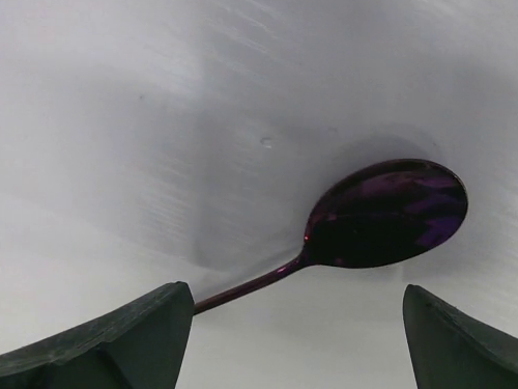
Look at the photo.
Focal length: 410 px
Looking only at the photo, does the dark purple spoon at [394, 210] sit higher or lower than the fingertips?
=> The dark purple spoon at [394, 210] is higher in the photo.
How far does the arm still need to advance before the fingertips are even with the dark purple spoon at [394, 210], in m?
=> It's 0.007 m.
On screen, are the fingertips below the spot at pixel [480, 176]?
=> Yes.
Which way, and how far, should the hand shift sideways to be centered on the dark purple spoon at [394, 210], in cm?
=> 3.1 cm to the right.
